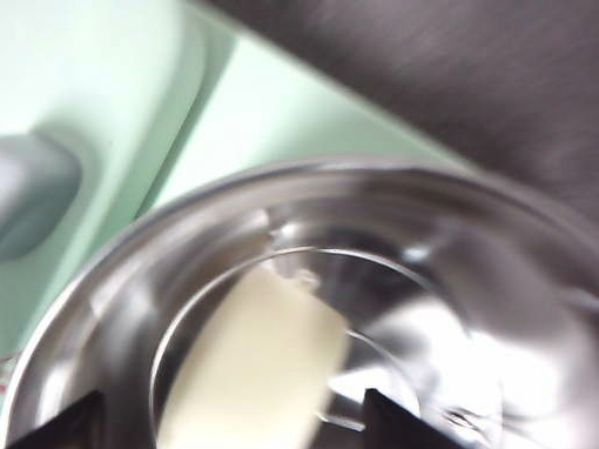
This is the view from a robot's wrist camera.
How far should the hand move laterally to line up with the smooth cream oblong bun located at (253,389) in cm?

right 0.4 cm

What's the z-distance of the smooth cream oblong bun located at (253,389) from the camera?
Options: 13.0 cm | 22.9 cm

13.0 cm

